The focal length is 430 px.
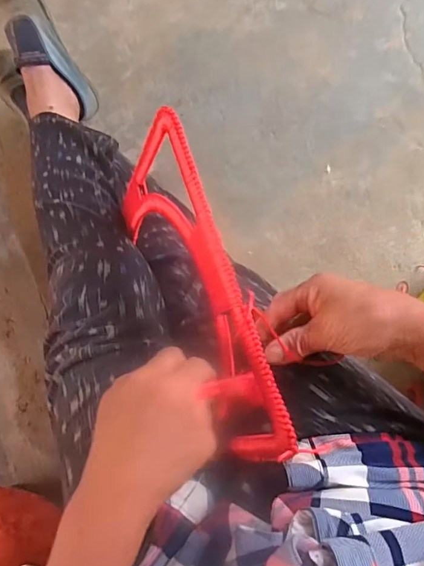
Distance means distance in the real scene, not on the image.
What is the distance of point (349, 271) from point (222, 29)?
52.0 cm

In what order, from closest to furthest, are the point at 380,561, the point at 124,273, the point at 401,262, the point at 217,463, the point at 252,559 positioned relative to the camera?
the point at 380,561
the point at 252,559
the point at 217,463
the point at 124,273
the point at 401,262

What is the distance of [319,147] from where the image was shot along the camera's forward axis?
0.808 meters

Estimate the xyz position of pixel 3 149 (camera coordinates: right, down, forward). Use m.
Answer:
(-0.402, -0.256, 0.829)

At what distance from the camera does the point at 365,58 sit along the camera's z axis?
32.53 inches

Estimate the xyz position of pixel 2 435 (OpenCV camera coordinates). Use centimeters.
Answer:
(-39.4, 28.7, 80.5)

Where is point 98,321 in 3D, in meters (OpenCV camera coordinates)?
(-0.119, 0.040, 0.452)

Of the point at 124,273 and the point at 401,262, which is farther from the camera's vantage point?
the point at 401,262

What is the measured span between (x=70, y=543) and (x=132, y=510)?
0.148 feet

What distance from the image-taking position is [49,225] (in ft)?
1.783

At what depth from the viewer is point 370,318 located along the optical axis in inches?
13.23

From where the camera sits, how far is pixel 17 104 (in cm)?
73.6

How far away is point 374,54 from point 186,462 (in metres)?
0.837

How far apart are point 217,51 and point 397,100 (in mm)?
351

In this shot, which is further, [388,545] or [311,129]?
[311,129]

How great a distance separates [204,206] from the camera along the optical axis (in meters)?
0.367

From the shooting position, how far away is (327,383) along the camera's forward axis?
0.391 metres

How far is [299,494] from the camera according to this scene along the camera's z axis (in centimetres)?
33.4

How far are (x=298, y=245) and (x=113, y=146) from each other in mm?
367

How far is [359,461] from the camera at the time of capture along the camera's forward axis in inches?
13.55

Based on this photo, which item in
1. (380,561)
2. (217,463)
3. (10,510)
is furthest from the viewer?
(10,510)

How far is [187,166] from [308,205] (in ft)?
1.545

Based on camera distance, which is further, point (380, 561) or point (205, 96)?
point (205, 96)
